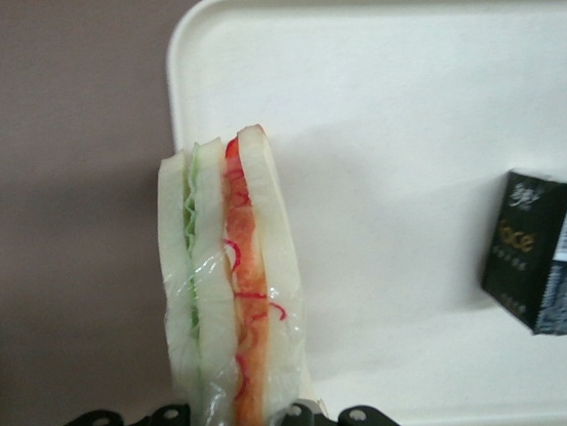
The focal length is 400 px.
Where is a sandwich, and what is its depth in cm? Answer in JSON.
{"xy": [229, 294], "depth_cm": 13.2}
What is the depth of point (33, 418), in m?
0.26
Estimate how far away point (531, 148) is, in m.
0.23
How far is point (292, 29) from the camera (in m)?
0.20
